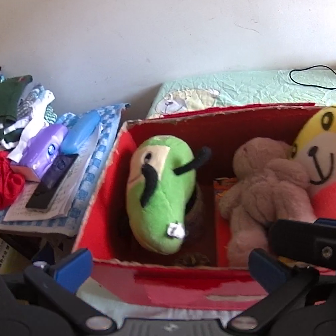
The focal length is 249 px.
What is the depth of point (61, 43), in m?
0.599
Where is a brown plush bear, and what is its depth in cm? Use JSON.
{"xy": [262, 186], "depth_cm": 22.7}
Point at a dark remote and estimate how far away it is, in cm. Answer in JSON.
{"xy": [52, 182], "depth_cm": 50.2}
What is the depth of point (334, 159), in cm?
18.9
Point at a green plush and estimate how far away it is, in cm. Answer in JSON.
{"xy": [162, 196], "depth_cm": 22.8}
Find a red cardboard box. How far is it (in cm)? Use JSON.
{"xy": [112, 202], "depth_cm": 25.8}
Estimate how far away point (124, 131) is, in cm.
29.7
